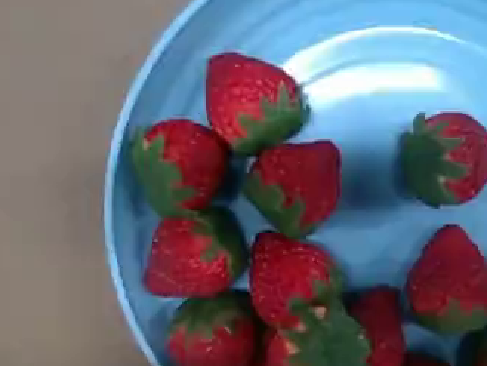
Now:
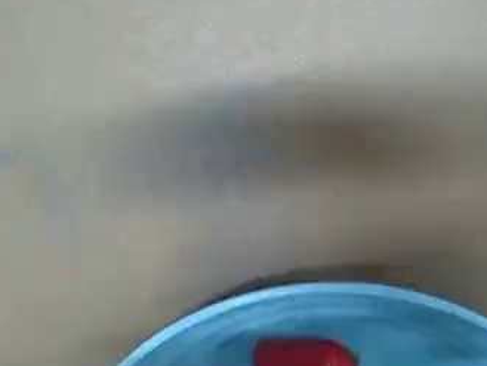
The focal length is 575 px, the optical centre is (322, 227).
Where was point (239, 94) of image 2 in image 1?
out of view
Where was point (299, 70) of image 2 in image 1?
out of view
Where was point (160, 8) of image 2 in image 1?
out of view
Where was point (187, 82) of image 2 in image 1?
out of view
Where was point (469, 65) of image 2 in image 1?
out of view
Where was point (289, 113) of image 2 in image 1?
out of view
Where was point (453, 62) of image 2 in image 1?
out of view
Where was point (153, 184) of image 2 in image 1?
out of view
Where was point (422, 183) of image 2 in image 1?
out of view
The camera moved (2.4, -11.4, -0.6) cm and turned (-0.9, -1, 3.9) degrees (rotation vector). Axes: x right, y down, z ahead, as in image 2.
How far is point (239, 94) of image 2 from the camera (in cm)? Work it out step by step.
Same point in image 1: out of view, so can't triangulate
Estimated depth ≈ 18.6 cm
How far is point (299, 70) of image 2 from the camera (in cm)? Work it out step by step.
Same point in image 1: out of view, so can't triangulate
Estimated depth ≈ 18.4 cm
